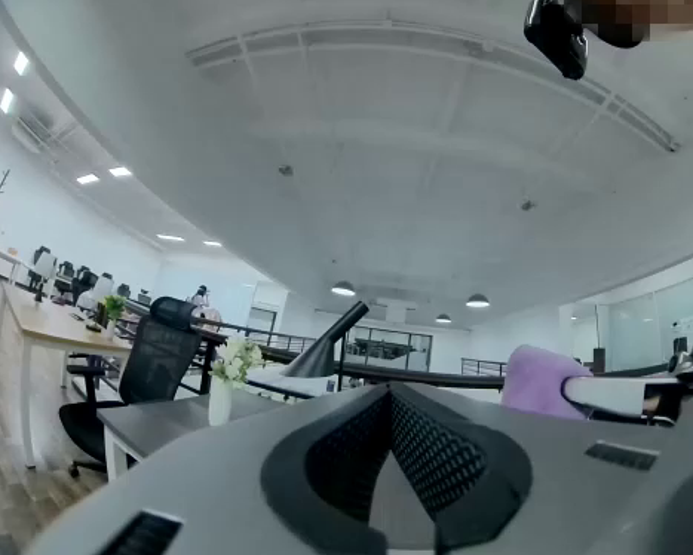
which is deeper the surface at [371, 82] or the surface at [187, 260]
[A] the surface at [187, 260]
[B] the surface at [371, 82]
A

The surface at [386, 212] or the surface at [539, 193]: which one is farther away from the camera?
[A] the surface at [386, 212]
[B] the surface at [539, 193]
A

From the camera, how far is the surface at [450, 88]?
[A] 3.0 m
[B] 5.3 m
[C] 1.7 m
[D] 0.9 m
C

